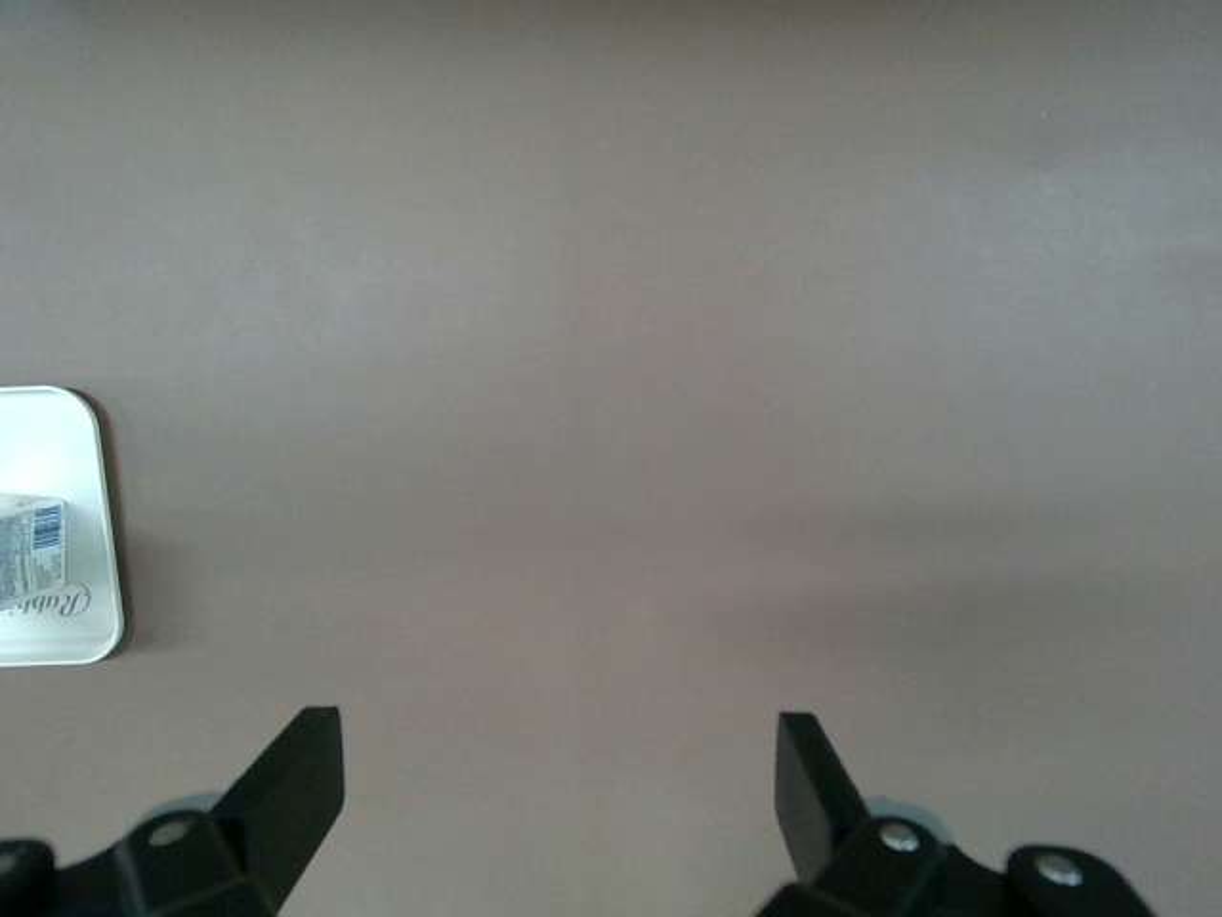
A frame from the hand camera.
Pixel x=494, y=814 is 0mm above the table.
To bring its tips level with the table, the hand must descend 409mm.
